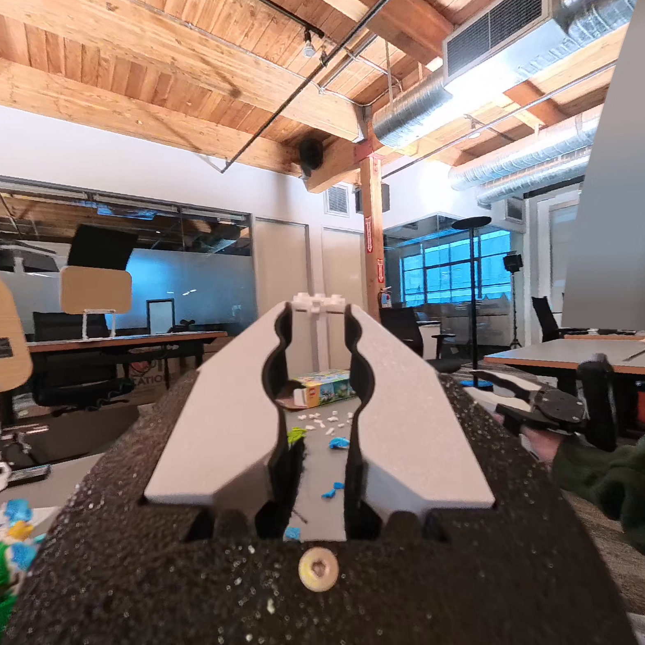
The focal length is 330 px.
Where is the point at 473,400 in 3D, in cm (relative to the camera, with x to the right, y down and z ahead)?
(3.9, 2.1, 8.6)

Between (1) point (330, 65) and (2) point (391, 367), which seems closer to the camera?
(2) point (391, 367)

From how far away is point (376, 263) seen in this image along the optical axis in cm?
425.4

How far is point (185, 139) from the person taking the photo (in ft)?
13.28

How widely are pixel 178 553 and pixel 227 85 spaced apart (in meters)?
3.85

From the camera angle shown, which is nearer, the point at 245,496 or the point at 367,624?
the point at 367,624

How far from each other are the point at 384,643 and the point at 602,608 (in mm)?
35

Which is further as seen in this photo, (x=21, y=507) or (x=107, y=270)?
(x=107, y=270)

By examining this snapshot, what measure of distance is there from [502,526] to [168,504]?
61 mm

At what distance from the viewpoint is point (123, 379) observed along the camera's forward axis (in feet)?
7.55

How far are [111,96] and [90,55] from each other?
463 millimetres

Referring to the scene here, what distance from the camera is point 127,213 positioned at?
3.83 meters

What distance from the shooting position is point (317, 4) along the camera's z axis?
2805 millimetres

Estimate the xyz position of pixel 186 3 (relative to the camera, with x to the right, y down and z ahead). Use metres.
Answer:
(-1.073, -2.485, 2.706)

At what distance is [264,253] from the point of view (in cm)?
482.3

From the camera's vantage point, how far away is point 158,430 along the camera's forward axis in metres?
0.07

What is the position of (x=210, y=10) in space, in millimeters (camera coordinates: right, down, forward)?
(-907, -2492, 2780)

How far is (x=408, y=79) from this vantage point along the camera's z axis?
3719 millimetres

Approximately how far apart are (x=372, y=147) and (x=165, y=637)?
4661mm

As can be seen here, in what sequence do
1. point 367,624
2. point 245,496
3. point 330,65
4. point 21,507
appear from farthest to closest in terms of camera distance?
point 330,65 > point 21,507 > point 245,496 > point 367,624

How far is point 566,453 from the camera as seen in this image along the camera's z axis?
1.427ft

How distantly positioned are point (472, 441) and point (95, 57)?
176.50 inches

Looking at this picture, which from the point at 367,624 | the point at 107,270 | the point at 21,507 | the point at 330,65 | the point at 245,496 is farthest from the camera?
the point at 330,65
